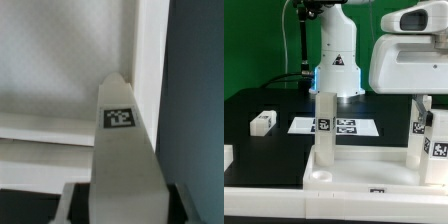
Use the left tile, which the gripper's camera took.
[request] In three-dimensional space, how far apart are the spot at pixel (146, 59) and the spot at pixel (34, 29) (mm)? Just the number.
[reply] 123
[request] Please tell me the depth of the spot at pixel (211, 96) as seen from the camera. Use mm. Just the number.
[reply] 193
[request] How far off is the spot at pixel (18, 23) from whoever took this picture (mm)? Just the number.
[reply] 173
[request] Would you say the spot at pixel (25, 89) lies more than 100 mm from where the camera is? Return a boolean.
[reply] True
[request] Give me the depth of the spot at pixel (46, 32). Use mm. Just the number.
[reply] 176
[request] depth from camera for the spot at pixel (1, 146)
Use mm. Just the number.
[reply] 189
[request] Give me the range from the camera to the spot at pixel (146, 59). Use mm. Just the number.
[reply] 156
